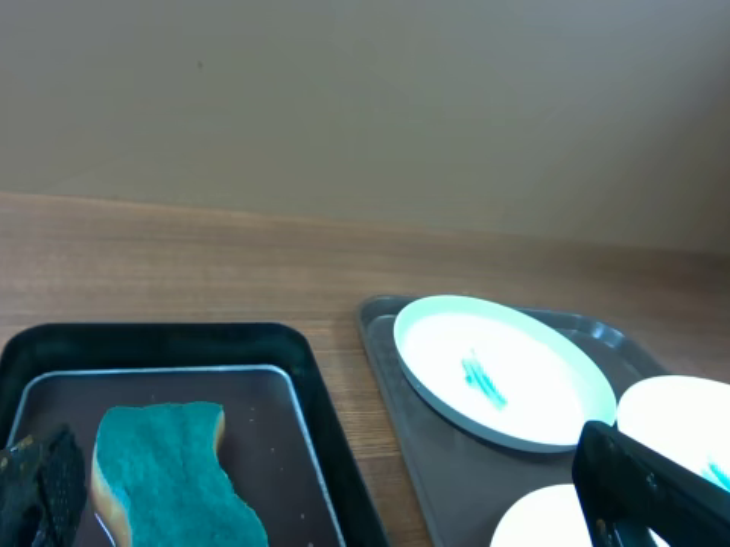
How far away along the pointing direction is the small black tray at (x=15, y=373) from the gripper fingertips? 165 millimeters
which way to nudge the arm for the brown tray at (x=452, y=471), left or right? Right
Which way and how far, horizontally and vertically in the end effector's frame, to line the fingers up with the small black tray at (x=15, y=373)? Left by 187 millimeters, down by 110 millimeters
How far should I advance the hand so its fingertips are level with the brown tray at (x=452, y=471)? 165 millimeters
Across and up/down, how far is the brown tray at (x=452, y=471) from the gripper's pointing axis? Right by 82 millimeters, down by 189 millimeters
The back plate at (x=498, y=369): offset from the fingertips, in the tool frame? Right by 147 millimeters, down by 192 millimeters, forward by 279 millimeters
